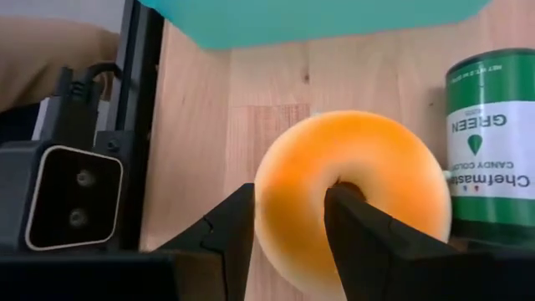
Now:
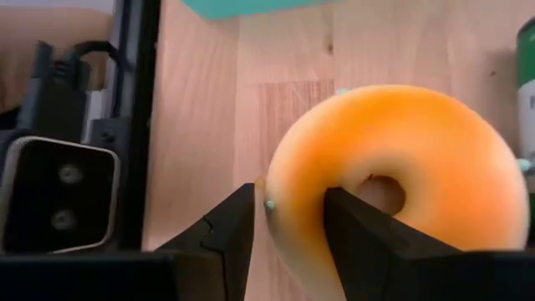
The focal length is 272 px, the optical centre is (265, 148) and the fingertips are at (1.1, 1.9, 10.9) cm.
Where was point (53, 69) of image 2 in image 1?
[71, 89]
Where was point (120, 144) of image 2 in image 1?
[124, 153]
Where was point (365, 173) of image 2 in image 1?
[331, 180]
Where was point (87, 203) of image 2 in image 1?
[97, 204]
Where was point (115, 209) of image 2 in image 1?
[118, 209]
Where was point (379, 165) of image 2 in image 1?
[346, 173]
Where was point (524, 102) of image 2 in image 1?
[449, 127]
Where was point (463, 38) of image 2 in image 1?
[410, 76]
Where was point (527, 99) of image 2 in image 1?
[451, 125]
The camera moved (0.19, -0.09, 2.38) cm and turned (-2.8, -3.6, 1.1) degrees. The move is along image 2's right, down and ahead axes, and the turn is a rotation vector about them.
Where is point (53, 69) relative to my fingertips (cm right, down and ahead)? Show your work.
In image 1: (71, 89)
Lens distortion: small
With the camera's turn undone = (71, 89) rotated by (2.8, 3.6, -1.1) degrees = (93, 81)
Disparity in x = 93 - 53 = 40 px
Pixels from centre = 93 - 265 = -172 px
Depth = (focal length * move right - pixels from centre * move ahead) / disparity = (272 * 0.19 - (-172) * 2.38) / 40 = (51.68 - (-409.36)) / 40 = 461.04 / 40 = 11.5 cm
Right of the camera = (x - centre x) * depth / focal length = (53 - 265) * 11.5 / 272 = -9.0 cm
Down from the camera = (y - centre y) * depth / focal length = (69 - 148) * 11.5 / 272 = -3.3 cm
Offset = (right, down, depth) - fingertips = (-9.0, -3.3, 11.5) - (1.1, 1.9, 10.9) = (-10.1, -5.2, 0.6) cm
Between the fingers? no
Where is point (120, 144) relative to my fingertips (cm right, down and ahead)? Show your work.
In image 1: (124, 153)
Lens distortion: small
With the camera's turn undone = (124, 153) rotated by (2.8, 3.6, -1.1) degrees = (145, 142)
Disparity in x = 145 - 120 = 25 px
Pixels from centre = 145 - 265 = -120 px
Depth = (focal length * move right - pixels from centre * move ahead) / disparity = (272 * 0.19 - (-120) * 2.38) / 25 = (51.68 - (-285.6)) / 25 = 337.28 / 25 = 13.5 cm
Right of the camera = (x - centre x) * depth / focal length = (120 - 265) * 13.5 / 272 = -7.2 cm
Down from the camera = (y - centre y) * depth / focal length = (144 - 148) * 13.5 / 272 = -0.2 cm
Offset = (right, down, depth) - fingertips = (-7.2, -0.2, 13.5) - (1.1, 1.9, 10.9) = (-8.3, -2.1, 2.6) cm
Between the fingers? no
